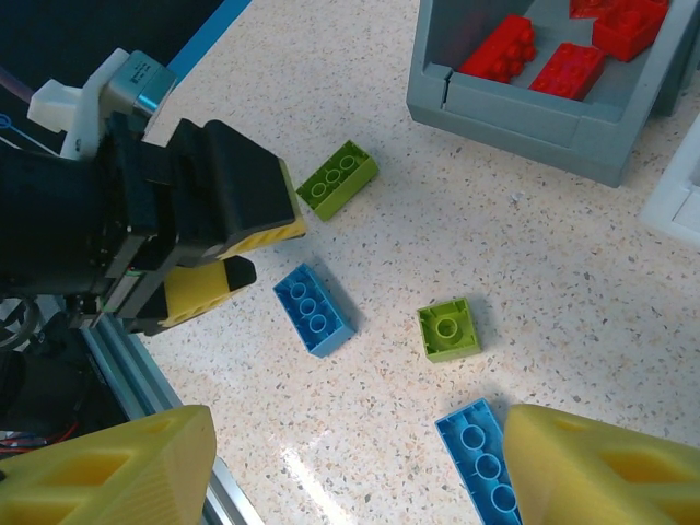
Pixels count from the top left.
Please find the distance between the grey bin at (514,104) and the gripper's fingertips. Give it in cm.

23.8 cm

